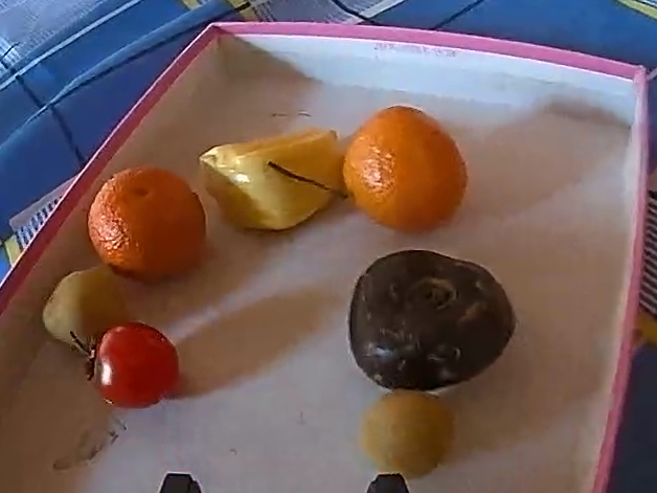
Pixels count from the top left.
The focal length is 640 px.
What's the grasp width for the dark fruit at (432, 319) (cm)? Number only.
4.4
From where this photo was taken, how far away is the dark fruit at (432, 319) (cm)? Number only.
16.3
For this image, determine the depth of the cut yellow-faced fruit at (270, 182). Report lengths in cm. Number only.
20.5
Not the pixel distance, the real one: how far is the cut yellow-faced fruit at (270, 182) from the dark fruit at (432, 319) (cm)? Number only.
7.5
